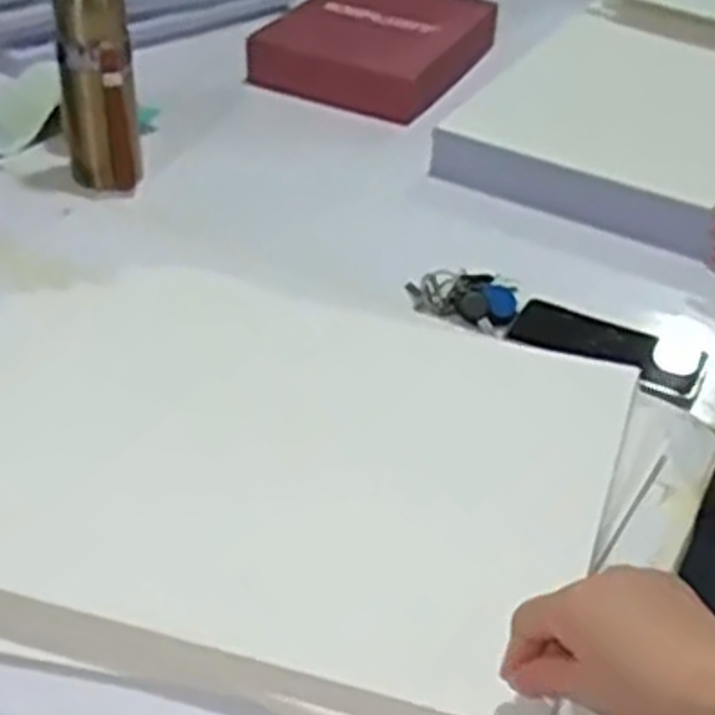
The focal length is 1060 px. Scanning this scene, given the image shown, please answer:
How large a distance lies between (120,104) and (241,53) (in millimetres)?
310

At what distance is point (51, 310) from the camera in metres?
0.940

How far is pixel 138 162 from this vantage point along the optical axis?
112.1cm

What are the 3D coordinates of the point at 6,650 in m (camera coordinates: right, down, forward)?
(-0.204, 0.171, 0.611)

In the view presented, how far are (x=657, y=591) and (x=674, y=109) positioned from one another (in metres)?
1.323

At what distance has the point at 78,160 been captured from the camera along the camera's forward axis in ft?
3.643

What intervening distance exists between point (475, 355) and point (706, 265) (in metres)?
0.311

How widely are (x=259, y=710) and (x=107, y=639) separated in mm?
104

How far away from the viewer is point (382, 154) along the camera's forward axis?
1257mm

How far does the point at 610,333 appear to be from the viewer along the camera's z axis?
920 mm

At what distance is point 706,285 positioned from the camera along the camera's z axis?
1.026m

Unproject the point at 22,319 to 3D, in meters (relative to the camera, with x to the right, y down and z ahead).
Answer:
(-0.286, -0.030, 0.937)

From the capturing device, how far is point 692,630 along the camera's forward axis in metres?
0.465

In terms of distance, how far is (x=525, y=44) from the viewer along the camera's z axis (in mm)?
1789

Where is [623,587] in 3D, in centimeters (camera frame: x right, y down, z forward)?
(12.7, 11.0, 49.0)

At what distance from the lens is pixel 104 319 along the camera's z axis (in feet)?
3.051
